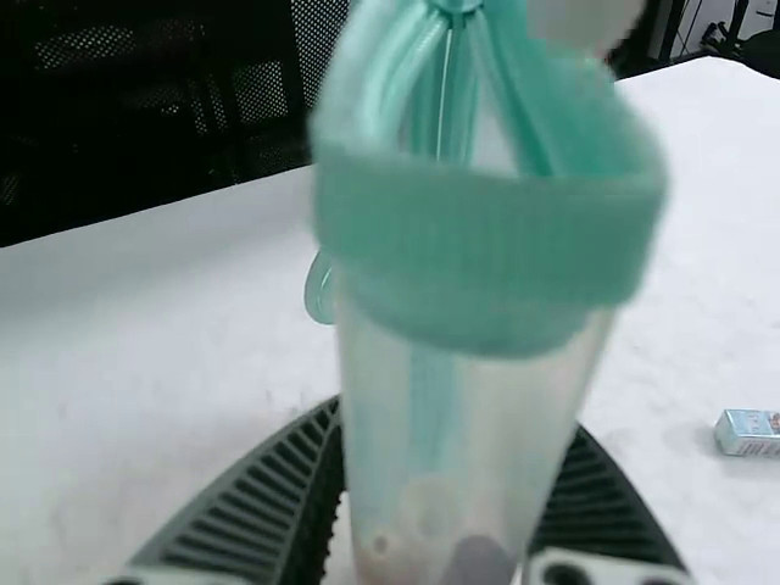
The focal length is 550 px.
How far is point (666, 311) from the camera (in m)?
0.33
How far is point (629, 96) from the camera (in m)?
0.54
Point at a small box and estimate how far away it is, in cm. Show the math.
Location: (746, 432)
Endpoints: (747, 410), (747, 456)
Apparent size = 456 - 410 = 46 px
Physical size ≈ 2.1 cm
Distance = focal length * physical size / apparent size = 550 * 2.1 / 46 = 25.1 cm
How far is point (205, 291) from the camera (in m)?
0.36
